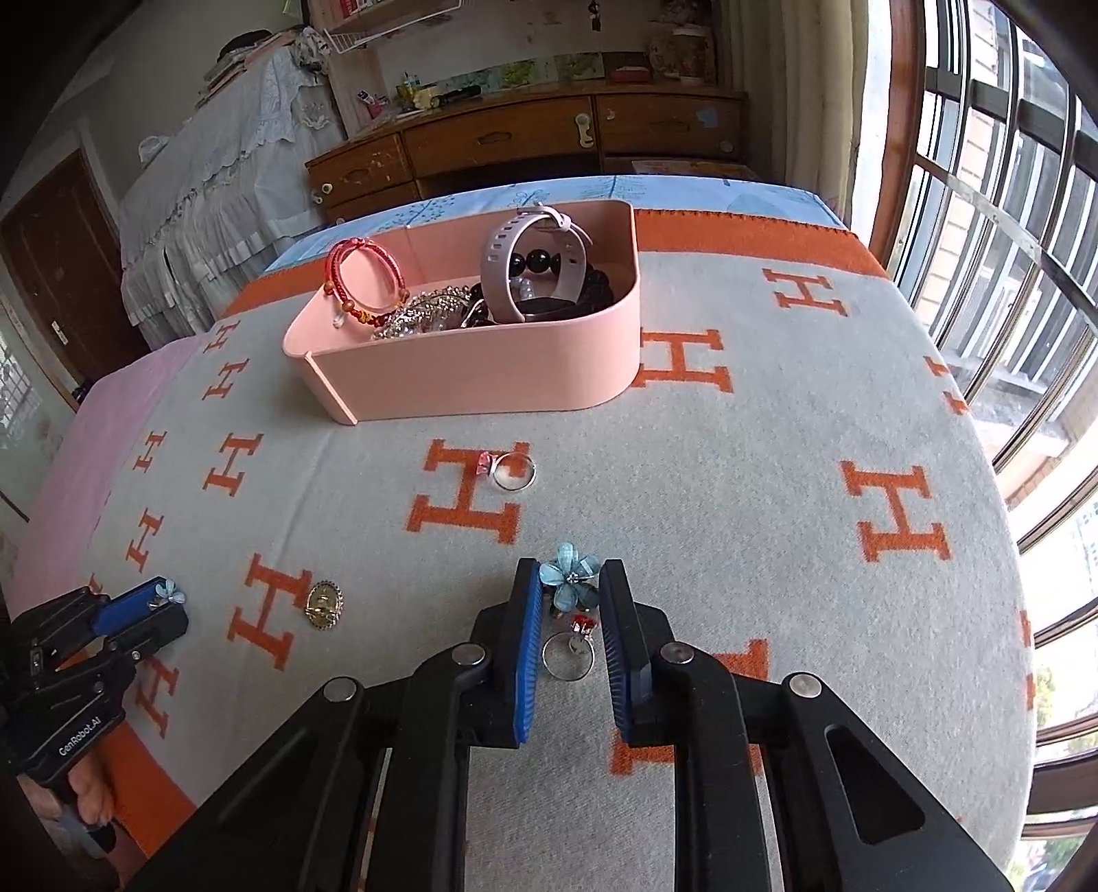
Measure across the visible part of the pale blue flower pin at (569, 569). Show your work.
Physical size ≈ 2.2 cm
Edges: (566, 612), (571, 544)
Apparent size = √((571 - 566)² + (612 - 544)²) = 68 px
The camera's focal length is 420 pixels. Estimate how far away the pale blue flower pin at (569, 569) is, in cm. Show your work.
Depth = focal length × physical size / apparent size = 420 × 2.2 / 68 = 13.6 cm
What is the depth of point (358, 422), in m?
0.197
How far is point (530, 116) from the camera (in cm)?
72.4
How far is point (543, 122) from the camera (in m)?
0.736
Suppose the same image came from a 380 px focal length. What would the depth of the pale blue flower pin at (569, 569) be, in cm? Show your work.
Depth = focal length × physical size / apparent size = 380 × 2.2 / 68 = 12.3 cm
